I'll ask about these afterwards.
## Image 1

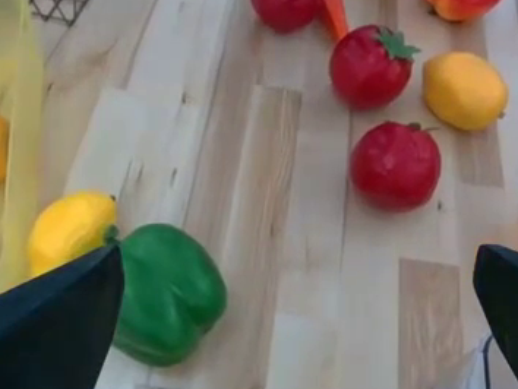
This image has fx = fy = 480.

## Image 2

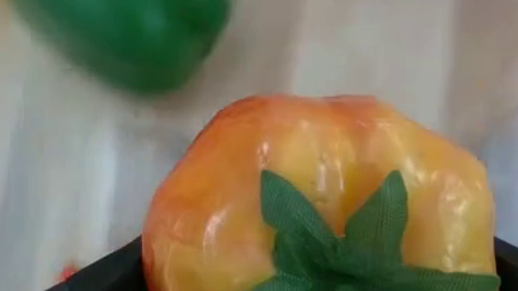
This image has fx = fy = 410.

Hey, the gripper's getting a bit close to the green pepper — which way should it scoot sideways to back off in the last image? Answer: Right
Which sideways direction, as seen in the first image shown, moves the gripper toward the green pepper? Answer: Left
